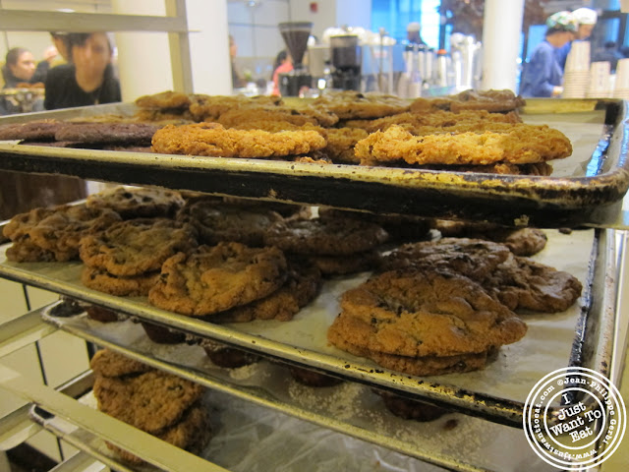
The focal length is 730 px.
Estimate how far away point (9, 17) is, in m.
2.684
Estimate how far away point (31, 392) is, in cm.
269.1
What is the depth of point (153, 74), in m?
4.202
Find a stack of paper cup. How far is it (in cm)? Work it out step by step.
Position in the image: (577, 71)
Edges: (573, 97), (581, 41)
Size in pixels = √((581 − 573)² + (97 − 41)²) = 57 px
Physical size ≈ 38.1 cm
Depth = focal length × physical size ÷ size in pixels = 730 × 38.1 ÷ 57 = 487.9 cm
